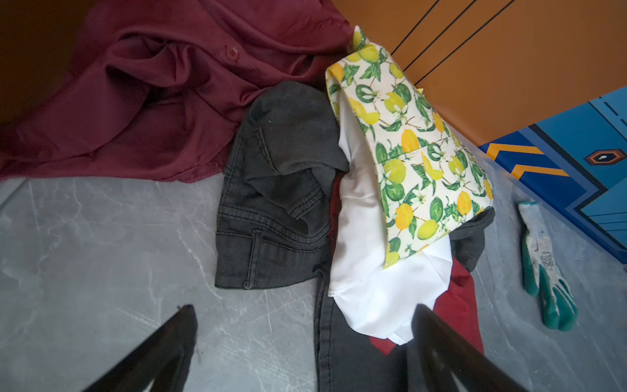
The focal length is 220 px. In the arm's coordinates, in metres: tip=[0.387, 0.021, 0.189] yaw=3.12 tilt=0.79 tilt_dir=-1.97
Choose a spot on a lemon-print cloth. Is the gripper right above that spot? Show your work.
Lemon-print cloth: at (434, 183)
Where the gripper would land: (252, 280)
Error right in the image ≈ 0.153 m
Error up in the image ≈ 0.087 m
Image right, in the arm's axes = (cos(yaw), sin(yaw)) = (cos(3.12), sin(3.12)) = (-1.000, 0.022)
Image up, in the arm's axes = (-sin(yaw), cos(yaw)) = (-0.022, -1.000)
Move = error right * image right + error up * image up = 0.153 * (-1.000, 0.022) + 0.087 * (-0.022, -1.000) = (-0.155, -0.084) m
Goal = tip + move = (0.387, 0.021) + (-0.155, -0.084) = (0.232, -0.063) m
Length of the move = sqrt((-0.155)^2 + (-0.084)^2) = 0.176 m
Lined up (within 0.02 m)? 0.176 >= 0.02, so no
